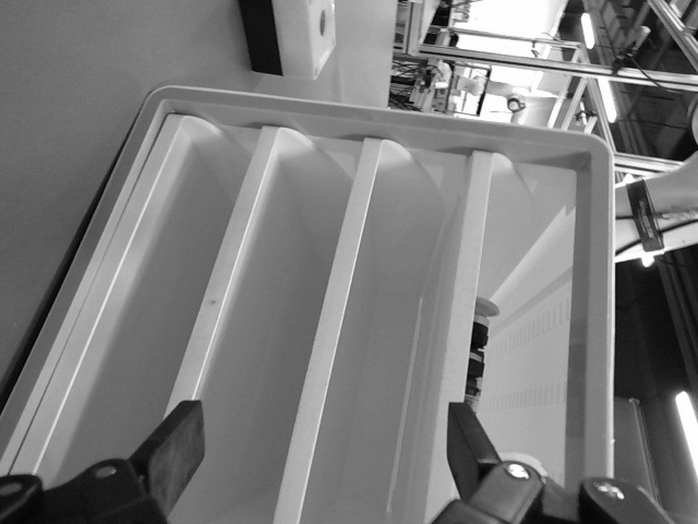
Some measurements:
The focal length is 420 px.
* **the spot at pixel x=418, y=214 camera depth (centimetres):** 34.0
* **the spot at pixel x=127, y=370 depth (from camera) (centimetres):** 26.6
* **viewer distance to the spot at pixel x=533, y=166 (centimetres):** 26.2
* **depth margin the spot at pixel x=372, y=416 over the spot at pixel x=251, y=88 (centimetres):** 12.8
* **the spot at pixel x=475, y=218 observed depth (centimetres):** 23.7
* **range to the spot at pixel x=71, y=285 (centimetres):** 23.3
